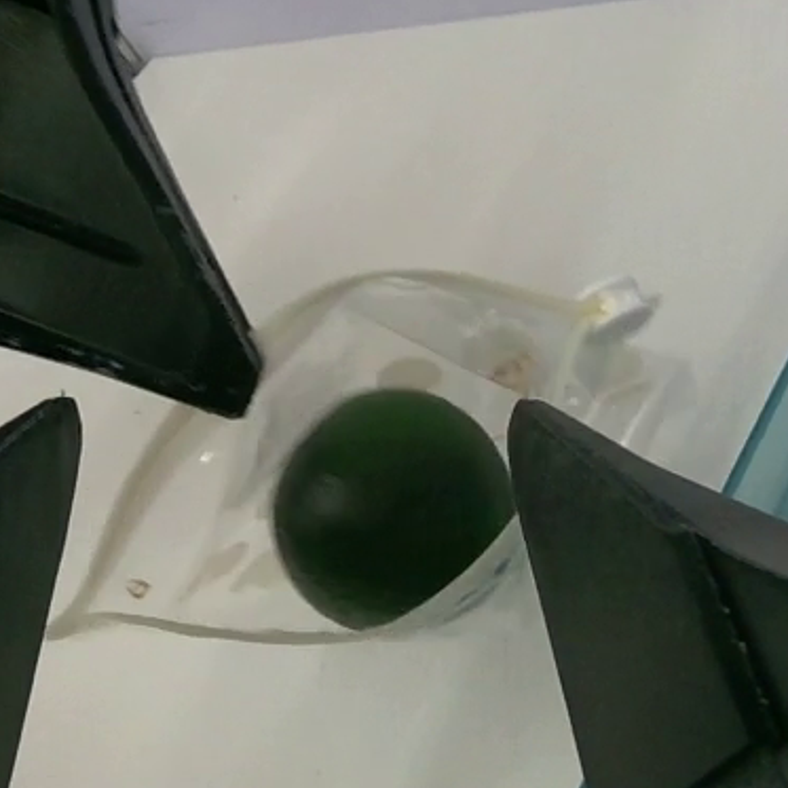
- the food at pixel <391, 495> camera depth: 17.4 cm.
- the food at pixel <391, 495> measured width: 5.4 cm.
